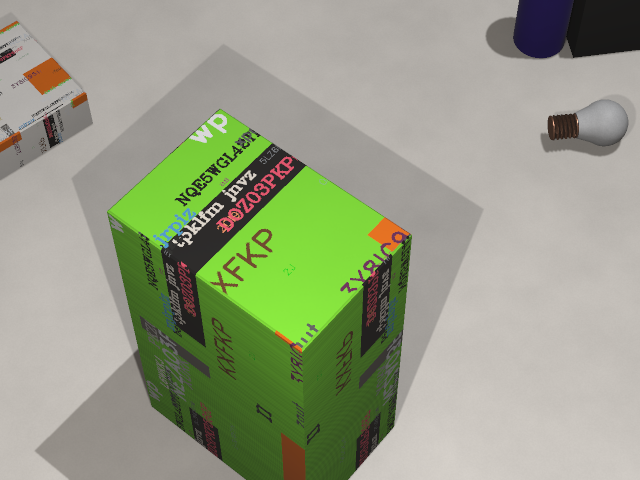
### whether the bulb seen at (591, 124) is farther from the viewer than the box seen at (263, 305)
yes

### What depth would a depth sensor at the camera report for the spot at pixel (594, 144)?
approx. 76.0 centimetres

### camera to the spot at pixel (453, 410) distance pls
approx. 67.1 centimetres

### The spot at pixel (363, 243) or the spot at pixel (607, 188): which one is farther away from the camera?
the spot at pixel (607, 188)

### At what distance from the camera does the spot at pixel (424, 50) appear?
approx. 79.8 centimetres

